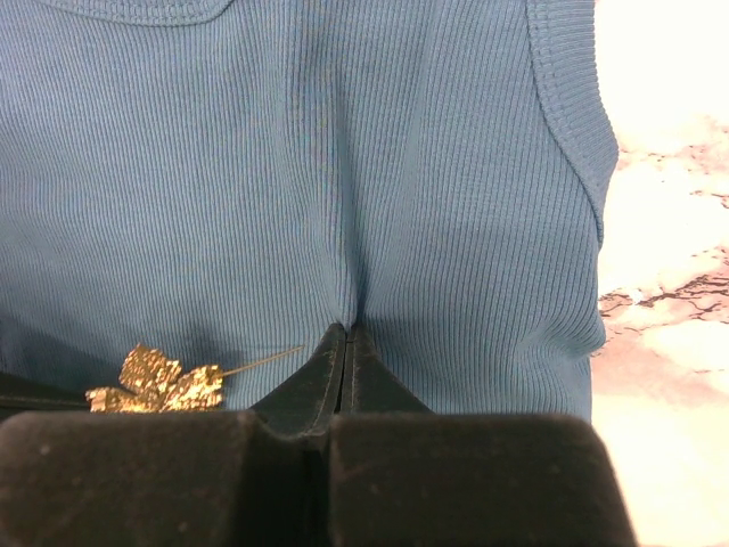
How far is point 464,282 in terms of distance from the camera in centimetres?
11.9

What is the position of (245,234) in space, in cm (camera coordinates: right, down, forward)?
(-3.9, -1.3, 14.2)

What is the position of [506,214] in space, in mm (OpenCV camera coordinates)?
(36, -16, 115)

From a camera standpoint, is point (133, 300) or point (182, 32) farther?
point (133, 300)

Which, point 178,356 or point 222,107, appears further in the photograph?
point 178,356

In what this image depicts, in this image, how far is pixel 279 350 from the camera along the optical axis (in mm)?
155

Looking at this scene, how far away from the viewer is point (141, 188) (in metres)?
0.146

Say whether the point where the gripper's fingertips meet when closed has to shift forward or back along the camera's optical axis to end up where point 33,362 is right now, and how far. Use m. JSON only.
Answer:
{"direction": "forward", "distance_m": 0.032}

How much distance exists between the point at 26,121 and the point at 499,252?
0.510 ft

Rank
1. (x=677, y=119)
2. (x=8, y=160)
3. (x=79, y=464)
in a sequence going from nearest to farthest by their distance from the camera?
(x=79, y=464)
(x=677, y=119)
(x=8, y=160)

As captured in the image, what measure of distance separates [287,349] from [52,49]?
11.9cm

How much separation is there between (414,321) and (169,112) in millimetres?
98

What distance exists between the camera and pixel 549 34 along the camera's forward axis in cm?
10.8

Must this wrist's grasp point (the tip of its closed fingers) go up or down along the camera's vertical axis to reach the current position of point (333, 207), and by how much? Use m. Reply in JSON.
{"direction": "up", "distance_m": 0.039}

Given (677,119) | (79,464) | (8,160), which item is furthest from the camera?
(8,160)

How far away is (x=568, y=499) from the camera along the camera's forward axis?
0.097 feet

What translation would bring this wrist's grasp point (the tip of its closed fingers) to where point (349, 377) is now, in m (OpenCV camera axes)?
(0.002, 0.002, -0.052)

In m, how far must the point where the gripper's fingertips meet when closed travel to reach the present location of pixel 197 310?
0.054

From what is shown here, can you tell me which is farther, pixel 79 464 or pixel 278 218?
pixel 278 218

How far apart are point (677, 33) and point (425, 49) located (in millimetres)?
62

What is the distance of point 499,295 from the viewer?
0.117 metres

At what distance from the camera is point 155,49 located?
0.130 meters

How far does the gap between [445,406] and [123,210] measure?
123mm

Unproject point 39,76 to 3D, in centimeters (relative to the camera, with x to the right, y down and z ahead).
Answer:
(-10.4, -6.3, 14.0)

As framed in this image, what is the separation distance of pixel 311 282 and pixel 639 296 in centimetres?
9.9

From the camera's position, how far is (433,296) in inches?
4.83

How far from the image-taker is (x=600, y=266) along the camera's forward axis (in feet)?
0.427
